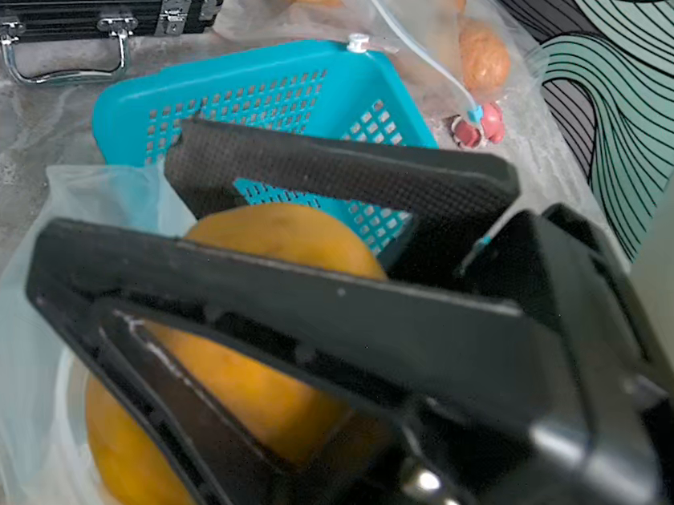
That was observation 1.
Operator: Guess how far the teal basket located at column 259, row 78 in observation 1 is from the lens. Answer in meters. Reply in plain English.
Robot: The distance from the camera to the teal basket located at column 259, row 78 in observation 1 comes out to 0.425 m.
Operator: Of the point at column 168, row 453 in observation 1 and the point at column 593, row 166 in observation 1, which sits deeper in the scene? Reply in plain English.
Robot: Checking the point at column 168, row 453 in observation 1 against the point at column 593, row 166 in observation 1, the farther from the camera turns out to be the point at column 593, row 166 in observation 1.
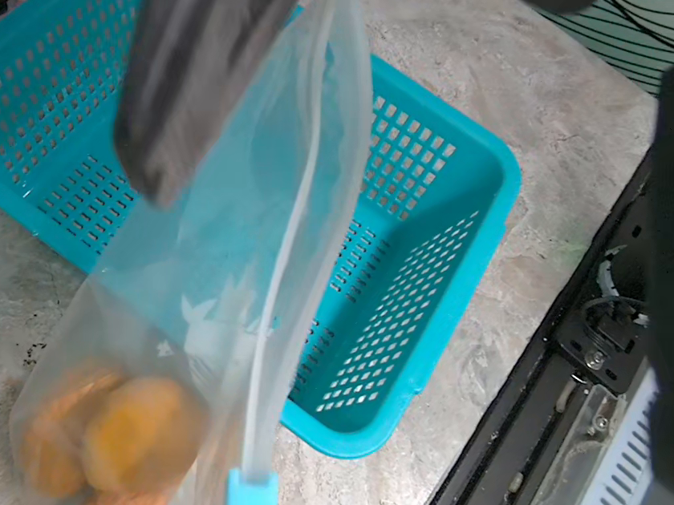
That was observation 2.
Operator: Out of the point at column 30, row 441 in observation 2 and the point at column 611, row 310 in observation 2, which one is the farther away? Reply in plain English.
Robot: From the camera's viewpoint, the farther of the point at column 30, row 441 in observation 2 and the point at column 611, row 310 in observation 2 is the point at column 611, row 310 in observation 2.
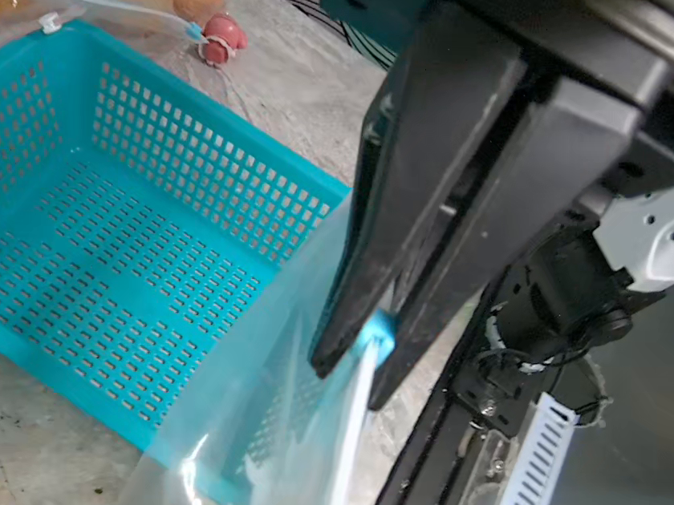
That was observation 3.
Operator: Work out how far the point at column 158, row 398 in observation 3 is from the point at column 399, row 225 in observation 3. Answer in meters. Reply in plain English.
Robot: The 3D distance between the point at column 158, row 398 in observation 3 and the point at column 399, row 225 in observation 3 comes to 0.342 m.
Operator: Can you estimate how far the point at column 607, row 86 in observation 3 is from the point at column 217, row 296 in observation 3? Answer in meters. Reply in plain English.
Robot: The point at column 217, row 296 in observation 3 and the point at column 607, row 86 in observation 3 are 0.397 m apart.
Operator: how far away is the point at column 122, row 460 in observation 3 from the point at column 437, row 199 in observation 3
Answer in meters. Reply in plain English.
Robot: The vector from the point at column 437, row 199 in observation 3 to the point at column 122, row 460 in observation 3 has a length of 0.346 m.
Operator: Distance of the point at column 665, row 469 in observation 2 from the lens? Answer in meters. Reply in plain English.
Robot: Measured from the camera, the point at column 665, row 469 in observation 2 is 0.087 m away.
